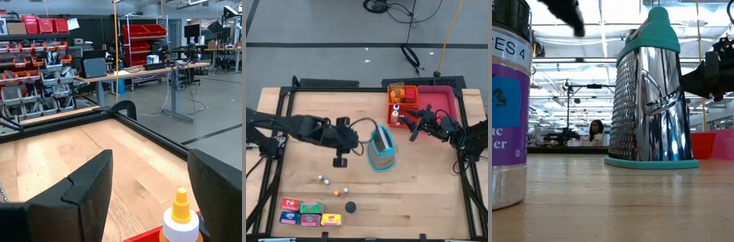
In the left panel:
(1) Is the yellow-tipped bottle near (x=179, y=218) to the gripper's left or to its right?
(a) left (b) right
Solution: b
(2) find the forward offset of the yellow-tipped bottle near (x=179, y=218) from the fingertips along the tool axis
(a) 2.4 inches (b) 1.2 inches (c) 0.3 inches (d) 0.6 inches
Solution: b
